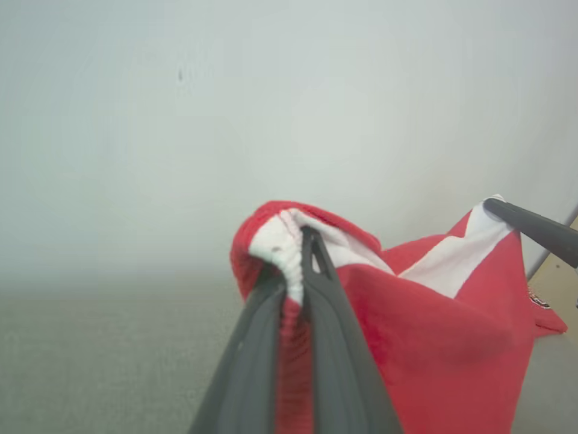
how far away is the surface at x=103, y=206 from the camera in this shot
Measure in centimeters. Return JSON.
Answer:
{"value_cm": 43.5}
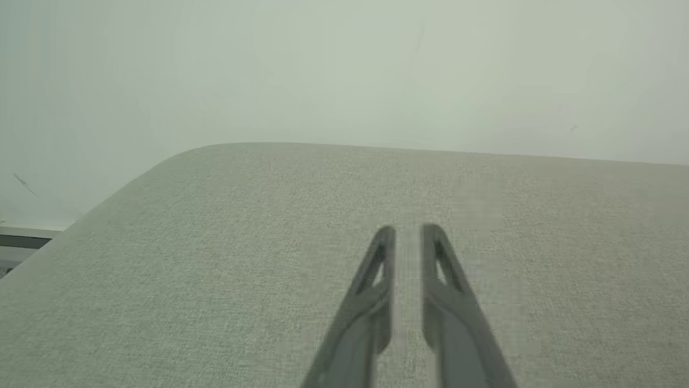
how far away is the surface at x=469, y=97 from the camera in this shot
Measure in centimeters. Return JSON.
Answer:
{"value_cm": 61.6}
